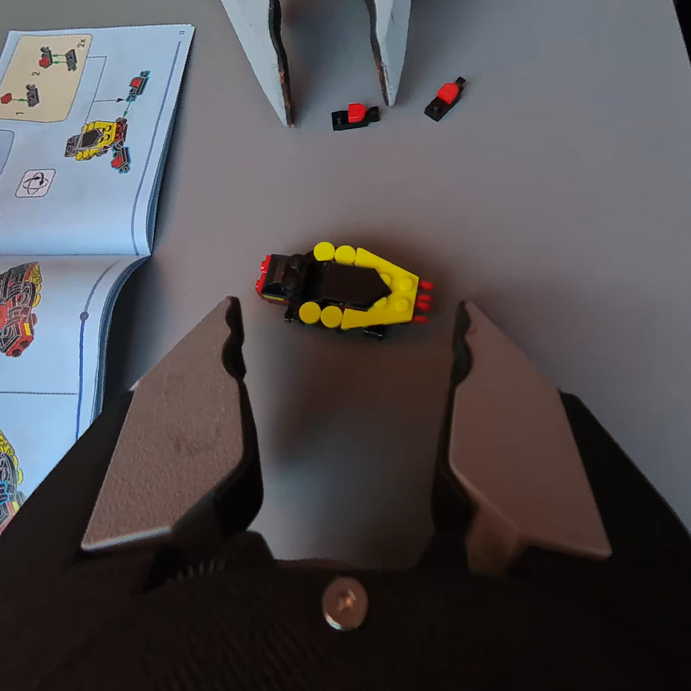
| distance camera to the spot at (606, 657) | 5 cm. |
| estimated depth of the spot at (394, 187) | 17 cm. |
| straight-line distance the spot at (177, 31) to the spot at (66, 537) | 24 cm. |
| dist the spot at (394, 187) to the spot at (606, 657) | 16 cm. |
| the spot at (613, 352) depth value | 15 cm. |
| depth of the spot at (54, 573) | 6 cm. |
| distance from camera to the spot at (66, 537) | 6 cm. |
| camera-to-spot at (40, 282) distance | 15 cm. |
